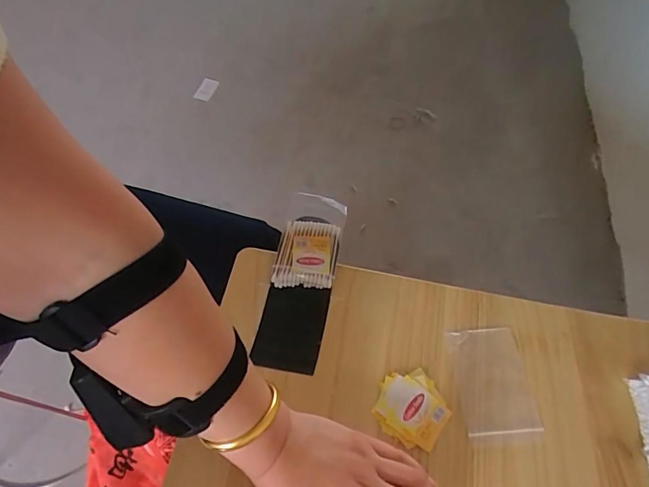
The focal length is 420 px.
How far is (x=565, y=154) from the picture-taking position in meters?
1.11

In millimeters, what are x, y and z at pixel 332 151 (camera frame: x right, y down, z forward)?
(21, -242, 1112)

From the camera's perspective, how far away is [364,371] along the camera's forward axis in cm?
39.9

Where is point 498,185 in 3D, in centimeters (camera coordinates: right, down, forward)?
(44.0, -14.8, 108.6)

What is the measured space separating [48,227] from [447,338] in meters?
0.36

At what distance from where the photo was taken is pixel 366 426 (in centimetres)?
37.2

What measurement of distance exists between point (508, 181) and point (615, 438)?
2.653 feet

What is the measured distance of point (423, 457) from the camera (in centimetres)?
36.3

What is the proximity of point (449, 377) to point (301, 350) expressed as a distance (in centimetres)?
14.2

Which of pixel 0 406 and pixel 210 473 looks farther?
pixel 0 406

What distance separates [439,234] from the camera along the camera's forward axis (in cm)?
109.8

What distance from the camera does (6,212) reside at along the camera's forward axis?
0.507 ft

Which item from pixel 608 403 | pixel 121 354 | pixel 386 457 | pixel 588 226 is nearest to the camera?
pixel 121 354

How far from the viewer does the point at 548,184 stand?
3.562 ft

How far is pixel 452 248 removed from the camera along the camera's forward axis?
1.09m

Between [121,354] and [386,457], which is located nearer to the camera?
[121,354]

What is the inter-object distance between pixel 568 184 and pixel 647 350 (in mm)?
778

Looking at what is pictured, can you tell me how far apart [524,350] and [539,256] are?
711 mm

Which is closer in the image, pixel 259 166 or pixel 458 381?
pixel 458 381

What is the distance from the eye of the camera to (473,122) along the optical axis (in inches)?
49.50

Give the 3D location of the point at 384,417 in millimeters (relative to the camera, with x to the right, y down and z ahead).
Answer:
(53, 153, 375)

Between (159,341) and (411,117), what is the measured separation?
117.0 centimetres

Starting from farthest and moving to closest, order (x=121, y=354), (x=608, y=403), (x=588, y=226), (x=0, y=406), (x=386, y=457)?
(x=588, y=226)
(x=0, y=406)
(x=608, y=403)
(x=386, y=457)
(x=121, y=354)
